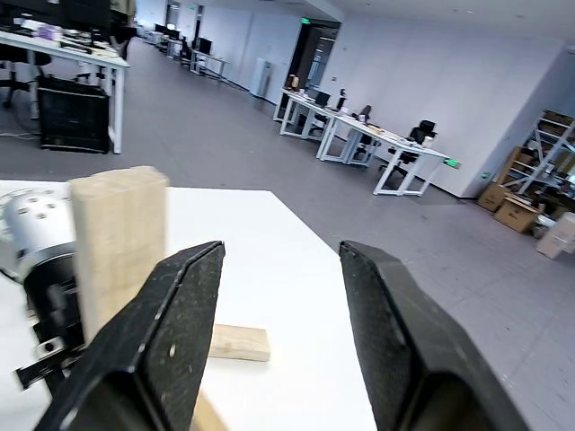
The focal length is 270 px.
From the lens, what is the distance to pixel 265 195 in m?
0.78

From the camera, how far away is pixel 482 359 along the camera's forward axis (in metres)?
0.06

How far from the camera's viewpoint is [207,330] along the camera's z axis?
0.08 meters

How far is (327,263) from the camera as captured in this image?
58.5 centimetres

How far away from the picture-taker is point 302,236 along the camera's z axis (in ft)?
2.14

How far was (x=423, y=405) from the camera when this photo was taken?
6.2cm

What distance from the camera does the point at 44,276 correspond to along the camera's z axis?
16.2cm

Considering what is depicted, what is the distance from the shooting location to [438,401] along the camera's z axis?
60mm

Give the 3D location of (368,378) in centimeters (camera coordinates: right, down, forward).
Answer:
(2.3, 4.0, 7.6)

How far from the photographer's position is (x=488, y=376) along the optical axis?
0.192ft
